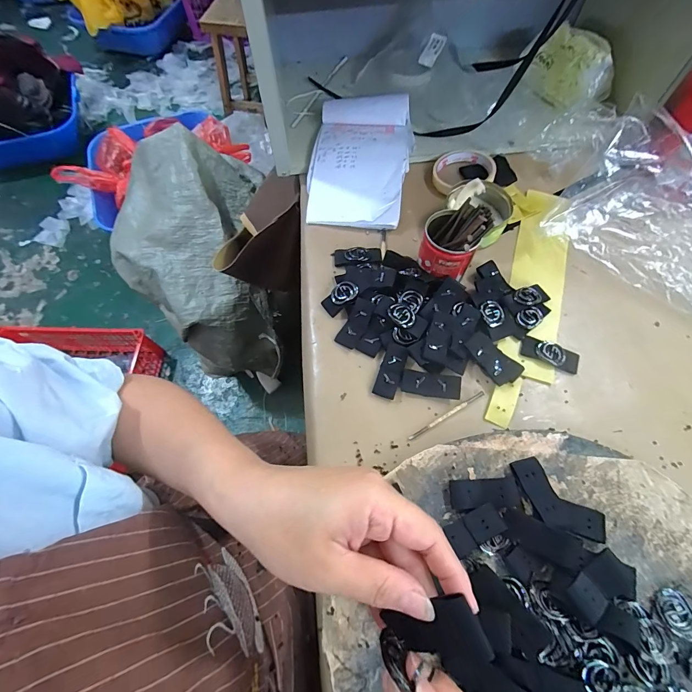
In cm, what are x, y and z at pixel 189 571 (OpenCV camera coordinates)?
(-11.1, 16.0, 24.1)

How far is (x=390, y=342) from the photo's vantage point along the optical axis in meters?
0.394

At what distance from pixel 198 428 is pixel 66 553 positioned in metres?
0.093

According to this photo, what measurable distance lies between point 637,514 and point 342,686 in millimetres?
297

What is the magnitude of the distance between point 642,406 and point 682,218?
0.913ft

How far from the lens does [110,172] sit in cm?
138.1

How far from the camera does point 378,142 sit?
1.734 feet

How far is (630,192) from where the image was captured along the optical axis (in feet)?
1.554

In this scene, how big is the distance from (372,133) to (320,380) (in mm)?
407

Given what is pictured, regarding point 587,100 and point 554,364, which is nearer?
point 554,364

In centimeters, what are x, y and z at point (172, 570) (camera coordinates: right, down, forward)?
(-11.7, 15.2, 23.1)

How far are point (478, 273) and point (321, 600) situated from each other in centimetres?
39.0

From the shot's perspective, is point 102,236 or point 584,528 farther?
point 102,236

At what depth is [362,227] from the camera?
0.475 m

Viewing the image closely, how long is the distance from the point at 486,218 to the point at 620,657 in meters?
0.405

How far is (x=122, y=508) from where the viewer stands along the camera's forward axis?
0.758ft

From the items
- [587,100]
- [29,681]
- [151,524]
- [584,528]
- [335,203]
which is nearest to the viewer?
[29,681]

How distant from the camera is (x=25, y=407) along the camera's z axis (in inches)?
8.07

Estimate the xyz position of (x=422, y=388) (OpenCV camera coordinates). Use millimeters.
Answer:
(83, 46, 374)

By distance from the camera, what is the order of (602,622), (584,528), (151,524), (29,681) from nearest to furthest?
(29,681) < (151,524) < (602,622) < (584,528)

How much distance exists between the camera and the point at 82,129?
1.897 m

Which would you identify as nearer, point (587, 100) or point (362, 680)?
point (362, 680)

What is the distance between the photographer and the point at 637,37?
0.592 m
